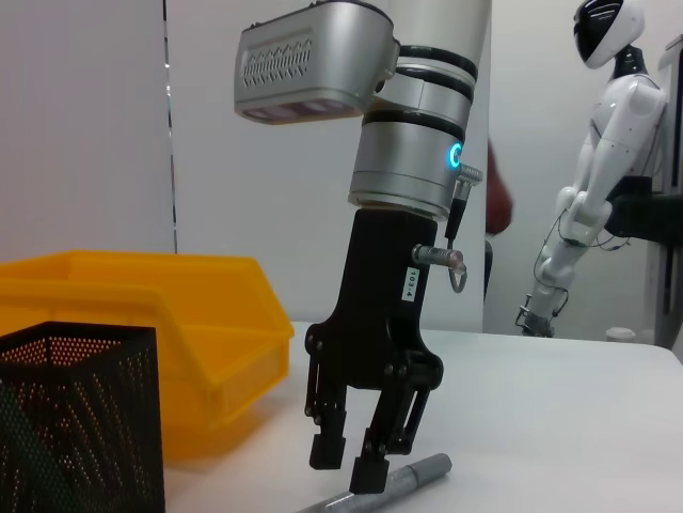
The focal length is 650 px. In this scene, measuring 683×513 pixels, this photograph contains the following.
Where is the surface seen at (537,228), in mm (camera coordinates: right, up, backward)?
(757, 116, -2437)

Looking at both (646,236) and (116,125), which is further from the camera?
(646,236)

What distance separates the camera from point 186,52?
81.9cm

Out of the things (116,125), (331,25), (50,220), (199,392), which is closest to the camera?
(331,25)

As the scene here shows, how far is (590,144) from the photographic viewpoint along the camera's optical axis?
1.943 metres

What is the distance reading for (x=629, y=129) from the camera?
1.676m

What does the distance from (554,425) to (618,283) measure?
6.570 feet

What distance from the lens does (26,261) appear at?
1.759 feet

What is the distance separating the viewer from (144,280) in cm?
56.1

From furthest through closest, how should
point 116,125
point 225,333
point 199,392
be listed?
point 116,125
point 225,333
point 199,392

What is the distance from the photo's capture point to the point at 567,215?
177.0 centimetres

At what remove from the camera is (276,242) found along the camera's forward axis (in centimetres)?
83.1

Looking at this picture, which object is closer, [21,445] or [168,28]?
[21,445]

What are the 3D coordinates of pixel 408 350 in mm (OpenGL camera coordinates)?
(38, -47, -338)

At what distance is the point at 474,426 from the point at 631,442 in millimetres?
109

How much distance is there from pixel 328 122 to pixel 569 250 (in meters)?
1.191

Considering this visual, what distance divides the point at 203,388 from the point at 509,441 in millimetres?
221

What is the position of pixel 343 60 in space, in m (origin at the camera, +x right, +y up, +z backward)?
(0.004, 0.087, -0.286)

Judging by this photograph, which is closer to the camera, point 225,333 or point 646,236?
point 225,333

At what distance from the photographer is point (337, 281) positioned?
32.29 inches

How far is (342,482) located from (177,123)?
57.0 centimetres

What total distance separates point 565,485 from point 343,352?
172 millimetres

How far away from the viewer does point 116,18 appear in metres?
0.737
